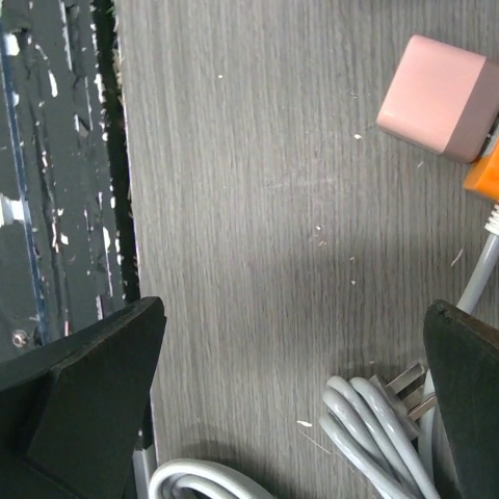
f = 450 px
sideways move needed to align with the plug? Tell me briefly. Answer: 6.3 centimeters to the right or so.
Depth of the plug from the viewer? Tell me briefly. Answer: 18.4 centimeters or so.
